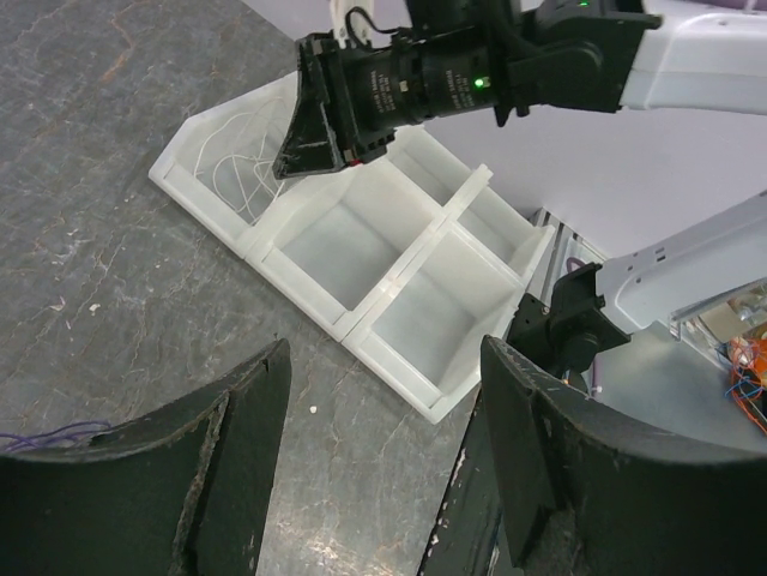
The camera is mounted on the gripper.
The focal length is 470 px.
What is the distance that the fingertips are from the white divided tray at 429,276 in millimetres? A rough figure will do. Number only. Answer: 429
